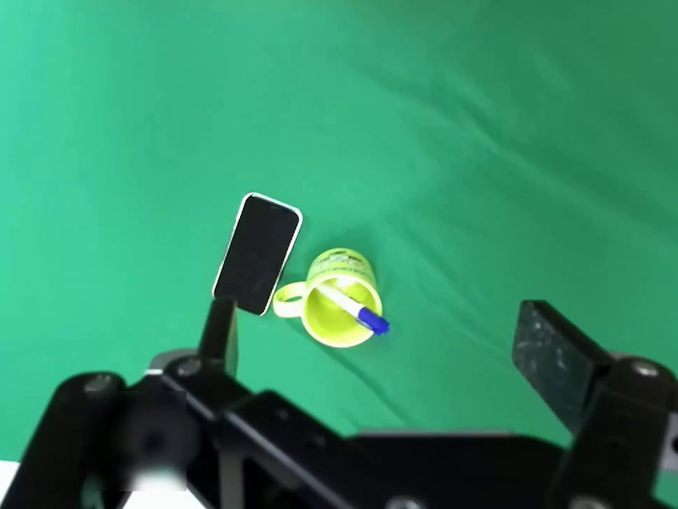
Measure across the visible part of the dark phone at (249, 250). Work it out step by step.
Real size ≈ 7.2 cm
Opposite edges: (229, 243), (284, 264)
Size in the image = √((284 − 229)² + (264 − 243)²) = 59 px
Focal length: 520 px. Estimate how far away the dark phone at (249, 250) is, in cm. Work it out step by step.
Distance = focal length × real size / size in the image = 520 × 7.2 / 59 = 63.5 cm
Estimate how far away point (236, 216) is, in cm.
63.5
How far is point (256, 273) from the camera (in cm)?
64.8
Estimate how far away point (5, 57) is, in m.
0.604
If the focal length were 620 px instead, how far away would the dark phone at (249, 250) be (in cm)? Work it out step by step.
Distance = focal length × real size / size in the image = 620 × 7.2 / 59 = 75.7 cm
